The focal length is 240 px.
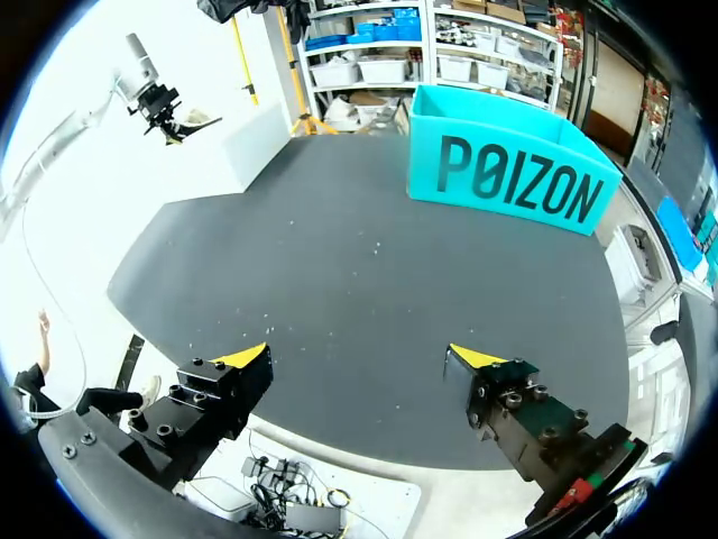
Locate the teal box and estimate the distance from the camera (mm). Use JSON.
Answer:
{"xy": [511, 185], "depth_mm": 308}

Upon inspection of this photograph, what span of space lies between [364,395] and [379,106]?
2.383 meters

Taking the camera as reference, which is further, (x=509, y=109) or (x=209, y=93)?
(x=209, y=93)

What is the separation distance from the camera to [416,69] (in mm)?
1546

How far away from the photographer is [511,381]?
0.211 feet

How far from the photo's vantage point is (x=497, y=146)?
267 millimetres

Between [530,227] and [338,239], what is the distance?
13.14 inches

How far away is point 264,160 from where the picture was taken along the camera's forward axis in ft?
1.788

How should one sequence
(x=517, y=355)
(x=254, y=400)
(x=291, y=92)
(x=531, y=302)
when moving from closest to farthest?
1. (x=254, y=400)
2. (x=517, y=355)
3. (x=531, y=302)
4. (x=291, y=92)

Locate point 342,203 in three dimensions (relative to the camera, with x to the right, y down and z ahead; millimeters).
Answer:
(-28, -111, 413)

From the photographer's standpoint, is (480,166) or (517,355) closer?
(517,355)

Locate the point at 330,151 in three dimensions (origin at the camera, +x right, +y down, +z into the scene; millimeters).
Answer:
(-72, -295, 554)

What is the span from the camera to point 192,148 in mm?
397

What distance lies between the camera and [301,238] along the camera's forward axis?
1.219ft

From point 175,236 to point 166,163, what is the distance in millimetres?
221

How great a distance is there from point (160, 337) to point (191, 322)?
0.268 ft

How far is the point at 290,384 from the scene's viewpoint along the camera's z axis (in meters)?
0.238

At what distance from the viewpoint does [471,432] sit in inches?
7.15
